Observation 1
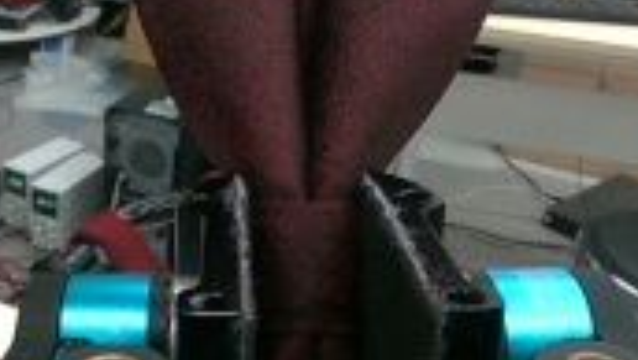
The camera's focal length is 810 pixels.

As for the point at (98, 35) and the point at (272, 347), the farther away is the point at (98, 35).
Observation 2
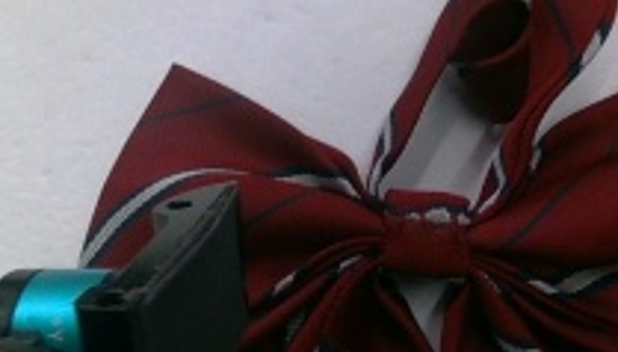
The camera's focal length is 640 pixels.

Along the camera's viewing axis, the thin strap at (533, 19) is 12 cm out.
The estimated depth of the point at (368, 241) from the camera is 11 cm.
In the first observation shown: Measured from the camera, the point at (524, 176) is 242 cm away.
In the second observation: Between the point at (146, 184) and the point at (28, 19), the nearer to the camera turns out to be the point at (146, 184).
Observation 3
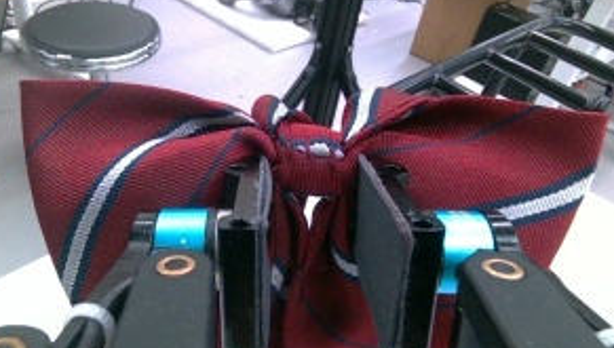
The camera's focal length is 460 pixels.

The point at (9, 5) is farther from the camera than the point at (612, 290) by 143 cm.
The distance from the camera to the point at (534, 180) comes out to 10 cm.
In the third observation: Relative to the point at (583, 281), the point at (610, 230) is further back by 6 cm.
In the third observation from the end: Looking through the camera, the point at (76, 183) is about 165 cm away.
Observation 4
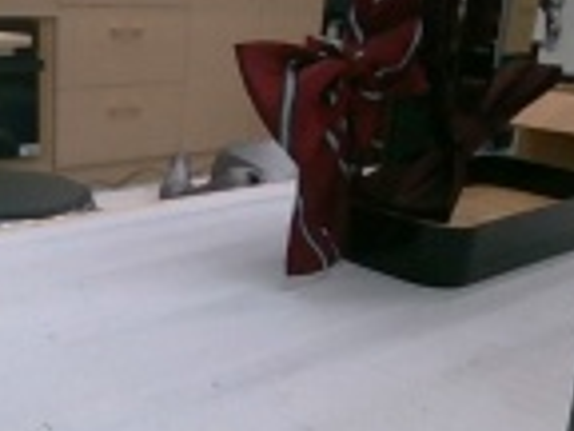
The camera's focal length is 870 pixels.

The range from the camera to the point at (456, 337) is 37 cm.
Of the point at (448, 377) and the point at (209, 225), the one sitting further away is the point at (209, 225).
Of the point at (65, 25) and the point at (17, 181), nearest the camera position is the point at (17, 181).
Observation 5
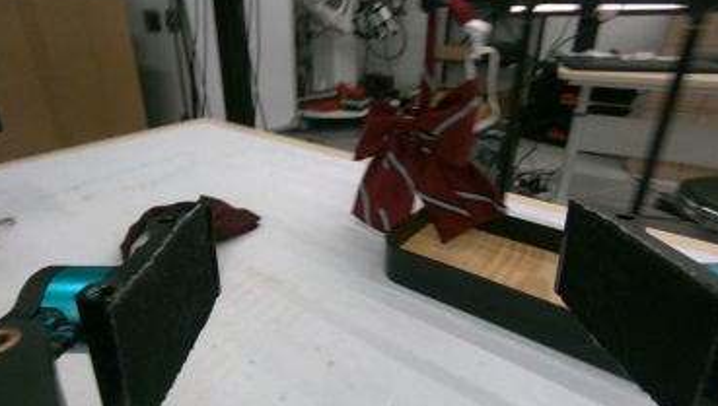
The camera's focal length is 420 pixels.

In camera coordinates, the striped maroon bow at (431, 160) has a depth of 31 cm.
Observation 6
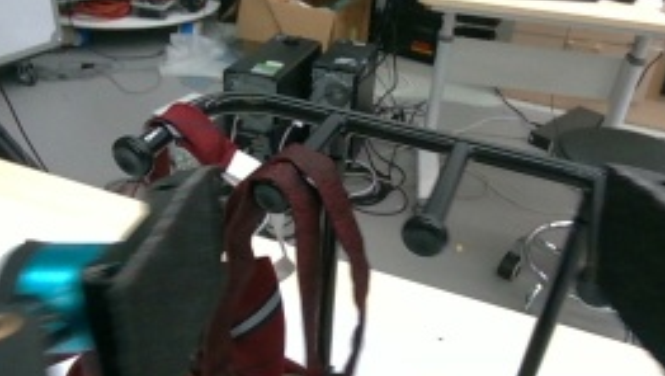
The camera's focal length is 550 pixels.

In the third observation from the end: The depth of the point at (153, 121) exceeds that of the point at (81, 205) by 185 cm.
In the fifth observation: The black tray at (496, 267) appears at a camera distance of 31 cm.
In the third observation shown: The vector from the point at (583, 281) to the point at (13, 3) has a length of 173 cm.
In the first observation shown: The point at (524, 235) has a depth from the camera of 208 cm.
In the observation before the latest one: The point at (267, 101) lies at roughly 244 cm from the camera.
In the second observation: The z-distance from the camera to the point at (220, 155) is 12 cm.
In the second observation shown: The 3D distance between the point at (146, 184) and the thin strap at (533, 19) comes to 8 cm.
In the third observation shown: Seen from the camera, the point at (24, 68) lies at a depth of 158 cm.
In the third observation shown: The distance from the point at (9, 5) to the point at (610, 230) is 218 cm.
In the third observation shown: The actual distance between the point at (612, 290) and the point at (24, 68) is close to 181 cm.
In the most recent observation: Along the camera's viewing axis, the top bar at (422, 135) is 18 cm out.
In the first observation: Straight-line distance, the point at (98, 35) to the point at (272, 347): 309 cm.
